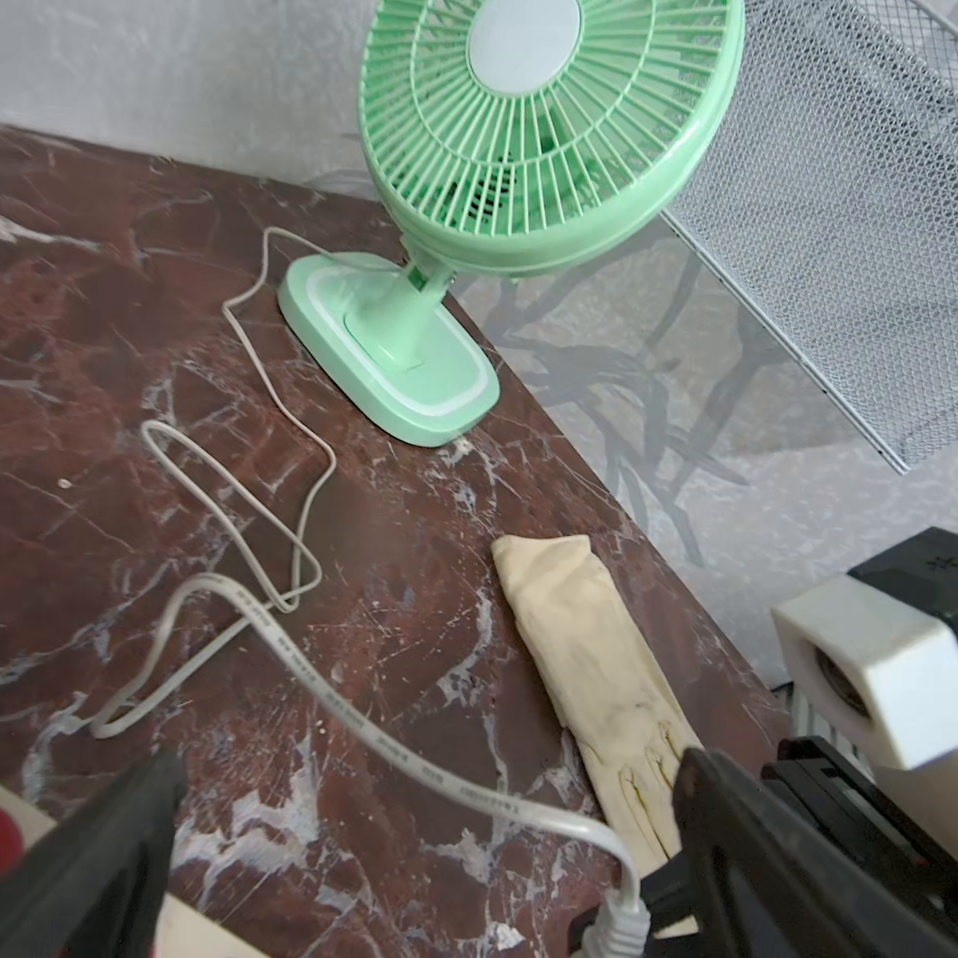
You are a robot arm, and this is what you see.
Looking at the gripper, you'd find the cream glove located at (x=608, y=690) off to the right in this shot.
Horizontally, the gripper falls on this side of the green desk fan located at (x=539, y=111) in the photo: left
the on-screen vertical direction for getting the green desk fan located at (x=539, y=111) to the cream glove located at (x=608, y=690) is down
